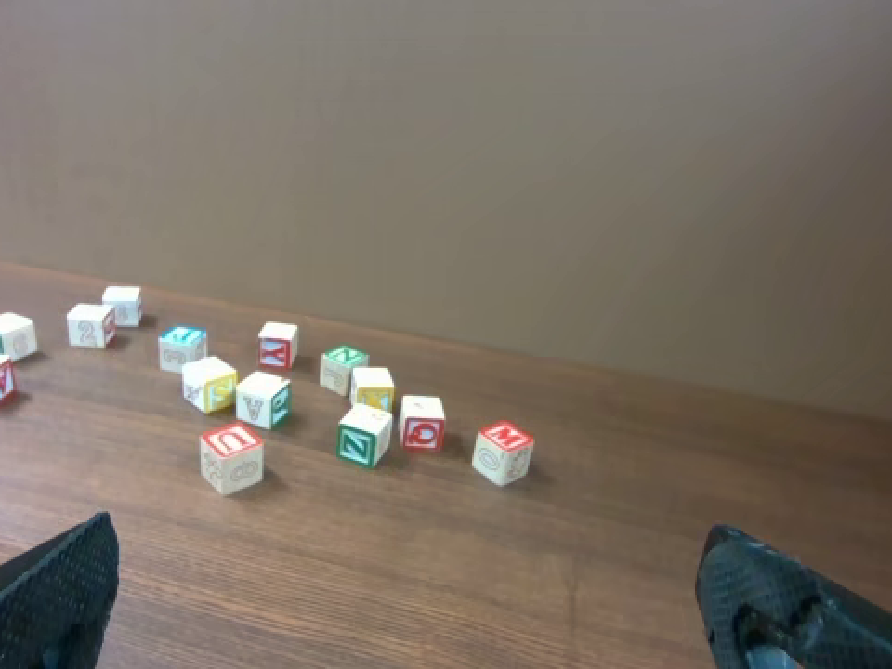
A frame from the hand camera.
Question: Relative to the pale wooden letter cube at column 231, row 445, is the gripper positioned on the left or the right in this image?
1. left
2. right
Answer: 2

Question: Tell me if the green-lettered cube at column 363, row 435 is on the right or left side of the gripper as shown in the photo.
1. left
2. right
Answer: 1

